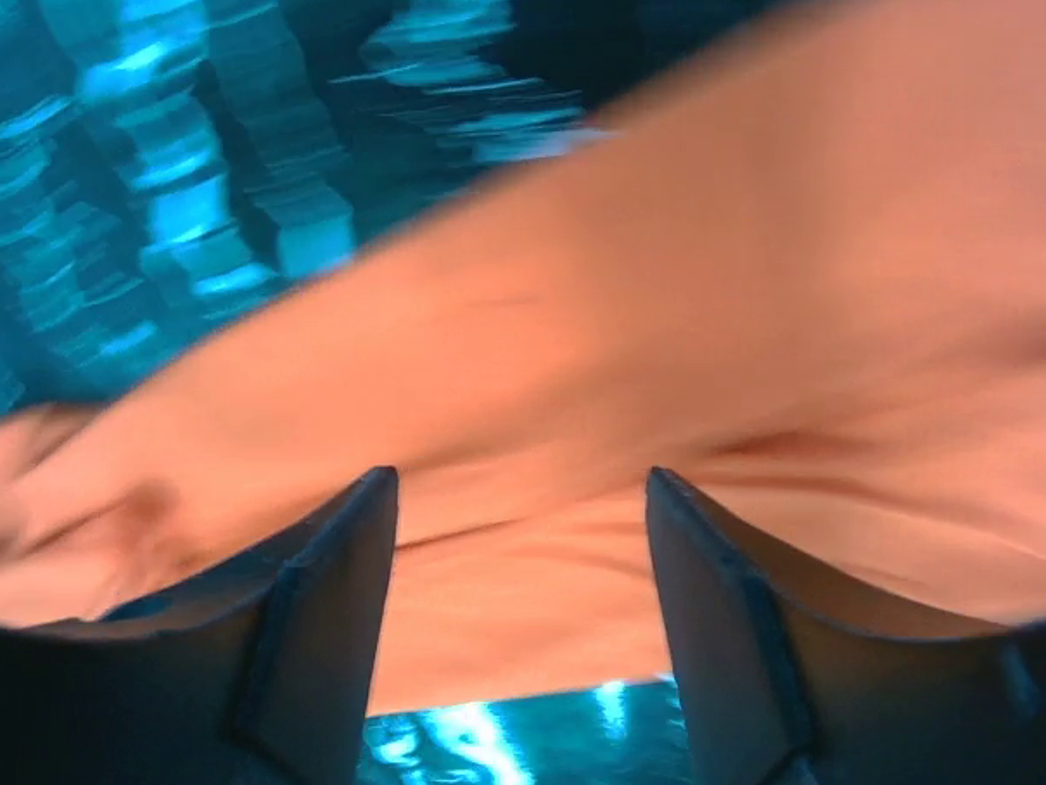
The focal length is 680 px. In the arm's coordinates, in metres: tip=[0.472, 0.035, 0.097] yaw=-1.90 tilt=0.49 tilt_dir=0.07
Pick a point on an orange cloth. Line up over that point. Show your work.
Orange cloth: pixel (790, 293)
Going straight down, the gripper lands at: (573, 351)
Error right in the image ≈ 0.065 m
Error up in the image ≈ 0.023 m
Image right, in the arm's axes = (cos(yaw), sin(yaw)) = (cos(-1.90), sin(-1.90)) = (-0.323, -0.946)
Image up, in the arm's axes = (-sin(yaw), cos(yaw)) = (0.946, -0.323)
Move = error right × image right + error up × image up = 0.065 × (-0.323, -0.946) + 0.023 × (0.946, -0.323) = (0.001, -0.069) m
Goal = tip + move = (0.472, 0.035) + (0.001, -0.069) = (0.473, -0.034) m
Distance to move = √(0.001² + (-0.069)²) = 0.069 m
Lined up already (within 0.02 m)? 0.069 ≥ 0.02, so no
